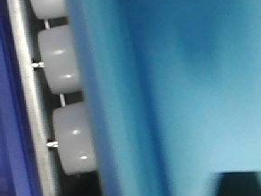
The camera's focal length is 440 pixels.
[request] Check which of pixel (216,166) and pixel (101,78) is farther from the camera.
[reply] Pixel (216,166)
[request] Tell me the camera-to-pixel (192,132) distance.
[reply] 20.5 centimeters
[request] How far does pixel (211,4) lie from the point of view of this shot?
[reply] 20.5 centimeters
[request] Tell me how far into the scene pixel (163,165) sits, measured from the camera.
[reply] 20.9 centimeters
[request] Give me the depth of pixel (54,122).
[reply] 21.7 centimeters
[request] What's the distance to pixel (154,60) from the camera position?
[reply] 20.9 centimeters
